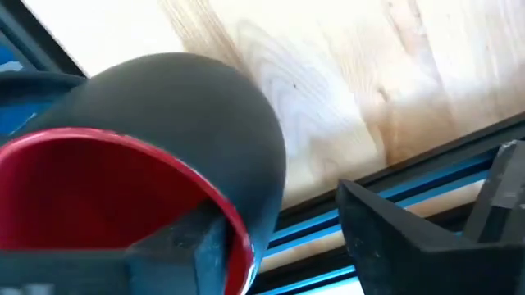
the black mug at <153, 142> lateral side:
left
